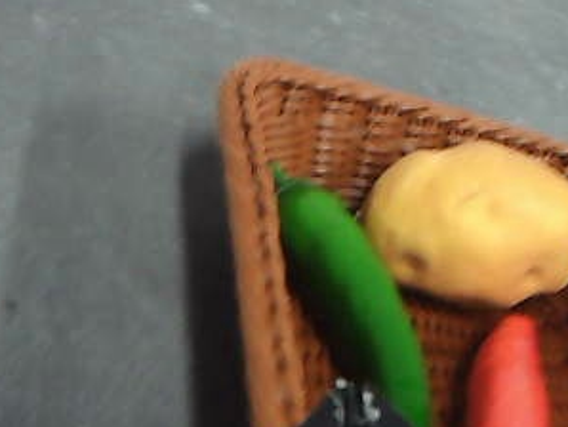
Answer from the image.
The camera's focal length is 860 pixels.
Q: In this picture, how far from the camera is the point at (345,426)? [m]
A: 0.113 m
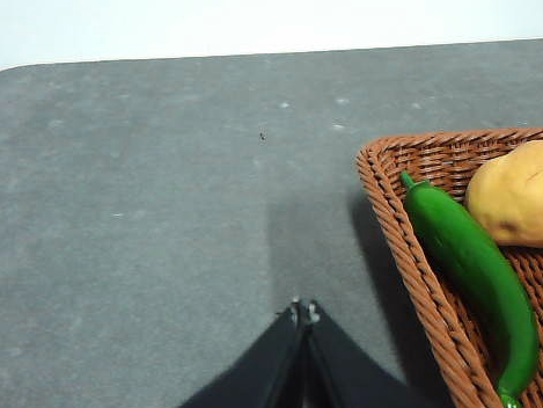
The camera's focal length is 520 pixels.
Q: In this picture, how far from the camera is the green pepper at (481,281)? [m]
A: 0.271 m
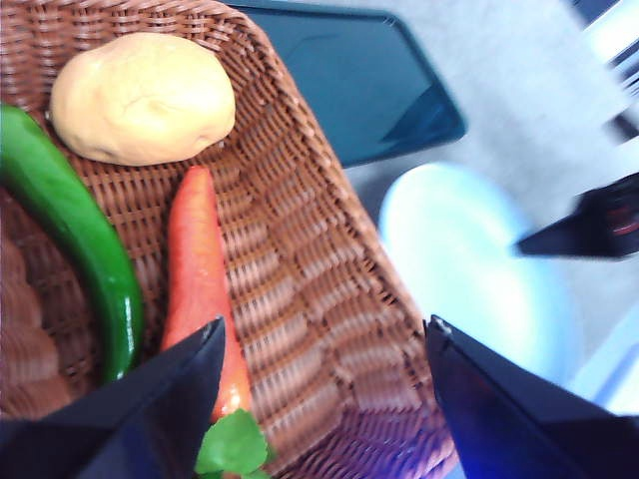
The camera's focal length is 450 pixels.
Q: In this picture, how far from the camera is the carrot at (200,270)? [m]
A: 0.228 m
